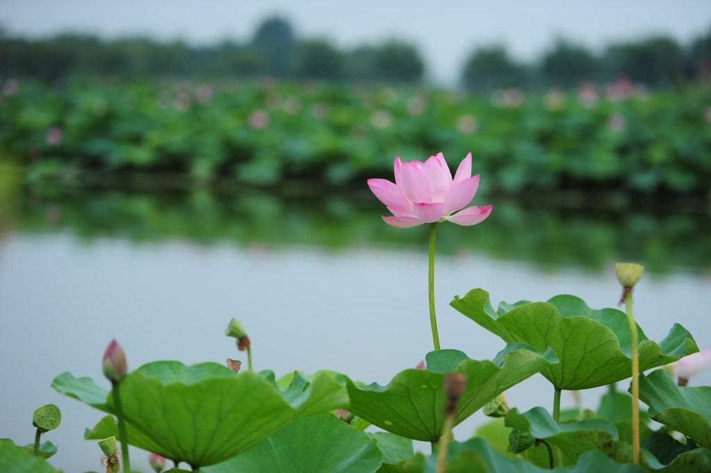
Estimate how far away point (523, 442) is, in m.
3.071
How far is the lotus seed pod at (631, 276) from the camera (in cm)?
274.7
